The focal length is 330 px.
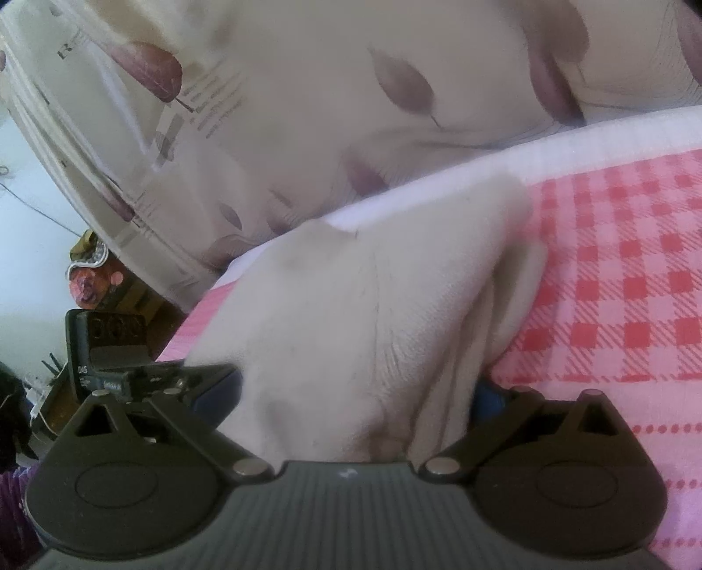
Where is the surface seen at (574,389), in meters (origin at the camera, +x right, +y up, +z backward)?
(0.087, -0.037, -0.102)

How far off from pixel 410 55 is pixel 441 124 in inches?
3.15

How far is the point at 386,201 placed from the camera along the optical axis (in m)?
0.37

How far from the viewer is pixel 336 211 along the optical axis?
472 mm

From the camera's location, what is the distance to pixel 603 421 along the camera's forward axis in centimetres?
6.4

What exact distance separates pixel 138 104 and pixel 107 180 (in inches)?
12.55

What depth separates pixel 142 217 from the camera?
71.8cm

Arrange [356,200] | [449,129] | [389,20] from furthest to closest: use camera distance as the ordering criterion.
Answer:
1. [356,200]
2. [449,129]
3. [389,20]

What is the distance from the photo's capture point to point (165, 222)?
70.4 centimetres

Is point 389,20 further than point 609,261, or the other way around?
point 389,20

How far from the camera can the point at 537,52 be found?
18.0 cm

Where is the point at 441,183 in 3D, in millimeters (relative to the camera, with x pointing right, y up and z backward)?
(91, 113, -311)

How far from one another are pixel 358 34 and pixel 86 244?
1.32m

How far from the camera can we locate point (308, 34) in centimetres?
26.7

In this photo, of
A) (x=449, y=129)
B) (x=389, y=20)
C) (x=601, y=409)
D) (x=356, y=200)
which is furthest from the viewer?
(x=356, y=200)

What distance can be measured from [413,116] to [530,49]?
149mm

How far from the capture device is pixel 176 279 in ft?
3.60

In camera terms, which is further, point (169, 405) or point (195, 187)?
point (195, 187)

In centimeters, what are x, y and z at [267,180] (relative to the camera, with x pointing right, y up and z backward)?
(-13.4, 18.1, -48.8)

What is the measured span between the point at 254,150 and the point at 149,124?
11.80 inches

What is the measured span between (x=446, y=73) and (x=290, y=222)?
15.10 inches

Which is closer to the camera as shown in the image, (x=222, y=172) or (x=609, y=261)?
(x=609, y=261)

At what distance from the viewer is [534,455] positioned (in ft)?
0.18
